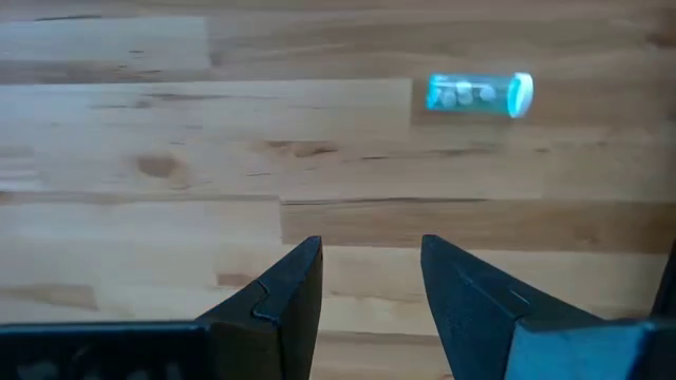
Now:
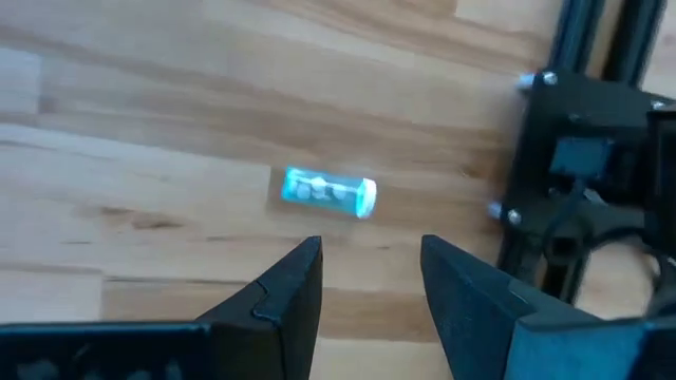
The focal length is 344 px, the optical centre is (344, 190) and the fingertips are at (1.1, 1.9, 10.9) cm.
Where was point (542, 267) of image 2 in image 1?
out of view
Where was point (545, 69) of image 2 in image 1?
out of view
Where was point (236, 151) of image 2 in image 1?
[376, 69]
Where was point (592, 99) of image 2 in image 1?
out of view
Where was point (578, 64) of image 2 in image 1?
out of view
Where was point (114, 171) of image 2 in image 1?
[275, 108]
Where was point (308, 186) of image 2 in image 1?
[453, 93]
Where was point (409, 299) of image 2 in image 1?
[575, 206]
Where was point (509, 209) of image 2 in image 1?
out of view
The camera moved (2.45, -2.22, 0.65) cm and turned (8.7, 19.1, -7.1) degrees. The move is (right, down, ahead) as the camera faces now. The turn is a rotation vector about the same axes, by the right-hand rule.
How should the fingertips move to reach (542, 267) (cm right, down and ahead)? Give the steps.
In image 1: out of view, so can't triangulate
Depth by eye ≈ 29.5 cm
Right of the camera ≈ 17.1 cm
Down from the camera ≈ 6.7 cm
From the fingertips = (right, down, depth) - fingertips = (17.1, 6.7, 29.5) - (1.1, 1.9, 10.9) = (16.0, 4.8, 18.6) cm
Between the fingers? no
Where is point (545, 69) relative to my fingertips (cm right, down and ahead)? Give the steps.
In image 1: out of view, so can't triangulate
Depth by eye ≈ 25.6 cm
Right of the camera ≈ 15.1 cm
Down from the camera ≈ -9.2 cm
From the fingertips = (right, down, depth) - fingertips = (15.1, -9.2, 25.6) - (1.1, 1.9, 10.9) = (14.0, -11.1, 14.7) cm
Between the fingers? no
